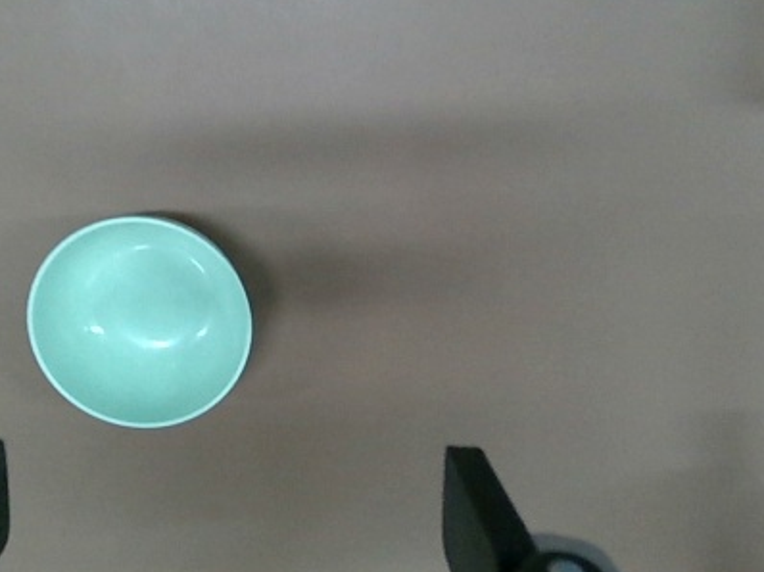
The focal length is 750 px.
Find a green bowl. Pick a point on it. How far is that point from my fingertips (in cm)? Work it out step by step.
Where the fingertips would meet: at (232, 461), depth ≈ 16.4 cm
Green bowl: at (137, 304), depth ≈ 49.2 cm
Forward = object depth - fingertip depth = 49.2 - 16.4 = 32.8 cm
Right of the fingertips ≈ -8.5 cm
Down from the fingertips ≈ 1.5 cm
Straight-line distance = sqrt(forward^2 + right^2 + down^2) = sqrt(32.8^2 + (-8.5)^2 + 1.5^2) = 33.9 cm
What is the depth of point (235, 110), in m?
0.468
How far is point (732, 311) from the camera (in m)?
0.490
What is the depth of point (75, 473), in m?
0.530
